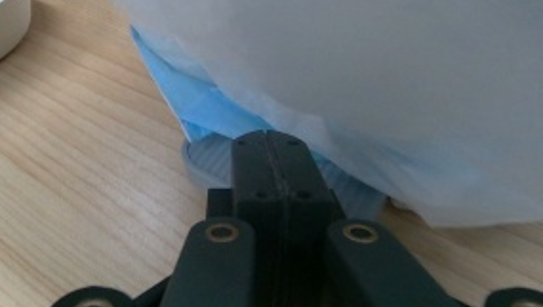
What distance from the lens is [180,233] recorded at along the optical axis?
0.153 metres

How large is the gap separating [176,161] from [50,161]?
0.058m

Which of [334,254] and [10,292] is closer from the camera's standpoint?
[334,254]

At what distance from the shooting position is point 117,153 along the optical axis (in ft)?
0.582

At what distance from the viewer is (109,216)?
158 millimetres

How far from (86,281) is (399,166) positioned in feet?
0.365

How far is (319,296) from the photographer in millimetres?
82

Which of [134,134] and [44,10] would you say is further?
[44,10]

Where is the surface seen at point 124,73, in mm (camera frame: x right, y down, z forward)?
(-77, -42, 211)

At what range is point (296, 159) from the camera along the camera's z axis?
94mm

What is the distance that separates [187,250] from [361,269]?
2.7cm

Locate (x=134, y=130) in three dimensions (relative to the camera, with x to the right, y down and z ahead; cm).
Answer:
(-6.3, -1.1, 18.6)

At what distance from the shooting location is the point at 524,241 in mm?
149

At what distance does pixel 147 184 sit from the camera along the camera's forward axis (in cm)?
16.7

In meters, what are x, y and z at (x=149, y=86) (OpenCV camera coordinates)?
(-0.062, -0.034, 0.204)

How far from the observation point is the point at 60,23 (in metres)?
0.244

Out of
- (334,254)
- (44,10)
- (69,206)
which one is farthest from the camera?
(44,10)

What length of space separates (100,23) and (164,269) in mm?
167

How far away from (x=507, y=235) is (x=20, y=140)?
0.671 feet

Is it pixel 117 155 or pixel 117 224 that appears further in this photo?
pixel 117 155

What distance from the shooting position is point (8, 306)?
5.37 inches

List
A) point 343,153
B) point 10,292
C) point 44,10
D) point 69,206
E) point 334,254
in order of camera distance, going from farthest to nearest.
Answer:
point 44,10 > point 69,206 > point 10,292 > point 343,153 > point 334,254

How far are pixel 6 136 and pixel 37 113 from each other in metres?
0.018
